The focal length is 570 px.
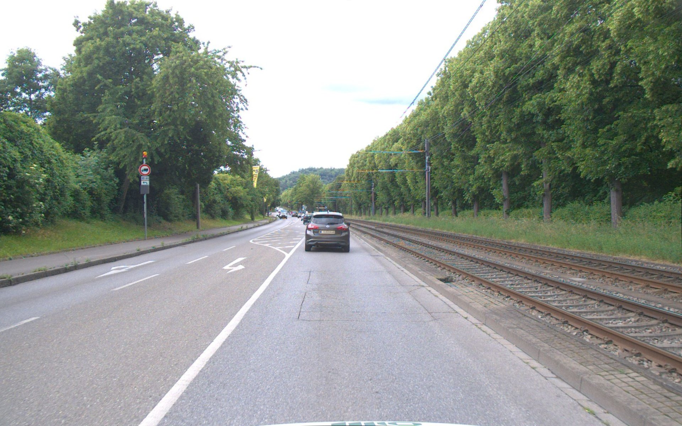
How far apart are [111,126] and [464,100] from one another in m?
25.2

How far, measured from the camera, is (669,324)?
8403 mm

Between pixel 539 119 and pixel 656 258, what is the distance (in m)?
16.0

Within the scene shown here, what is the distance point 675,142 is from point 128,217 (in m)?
30.5

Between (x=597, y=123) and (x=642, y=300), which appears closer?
(x=642, y=300)

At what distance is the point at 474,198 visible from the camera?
51.0m

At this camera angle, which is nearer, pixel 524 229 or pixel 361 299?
pixel 361 299

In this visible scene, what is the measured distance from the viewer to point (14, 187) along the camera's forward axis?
20658 mm

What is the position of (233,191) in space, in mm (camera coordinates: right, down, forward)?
(-14232, -2124, 72353)

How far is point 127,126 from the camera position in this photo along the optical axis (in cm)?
3438

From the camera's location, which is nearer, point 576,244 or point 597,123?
point 576,244

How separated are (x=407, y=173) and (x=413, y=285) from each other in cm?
6272

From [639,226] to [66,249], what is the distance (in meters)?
21.4

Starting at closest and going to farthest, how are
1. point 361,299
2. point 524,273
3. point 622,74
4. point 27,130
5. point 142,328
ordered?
point 142,328 < point 361,299 < point 524,273 < point 27,130 < point 622,74

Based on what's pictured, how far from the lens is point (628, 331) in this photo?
8299 millimetres

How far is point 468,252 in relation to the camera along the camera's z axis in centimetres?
2258

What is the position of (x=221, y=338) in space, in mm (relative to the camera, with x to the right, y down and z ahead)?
(-1510, 1484, 6949)

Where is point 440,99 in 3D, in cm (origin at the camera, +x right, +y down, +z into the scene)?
(847, -946, 5186)

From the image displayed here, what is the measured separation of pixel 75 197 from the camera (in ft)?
95.1

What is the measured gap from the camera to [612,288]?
473 inches

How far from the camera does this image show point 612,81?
24.6 m

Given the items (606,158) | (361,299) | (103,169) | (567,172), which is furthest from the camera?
(103,169)

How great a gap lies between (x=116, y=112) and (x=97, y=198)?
17.5 feet
